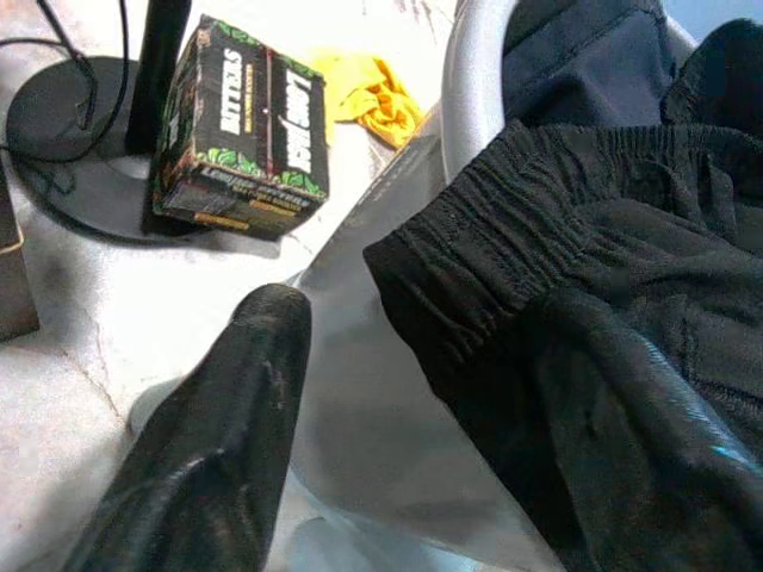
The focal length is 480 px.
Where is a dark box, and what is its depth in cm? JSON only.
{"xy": [242, 163], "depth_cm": 61.9}
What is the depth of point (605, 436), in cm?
7.0
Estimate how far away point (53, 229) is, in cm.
63.4
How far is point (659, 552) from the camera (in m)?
0.060
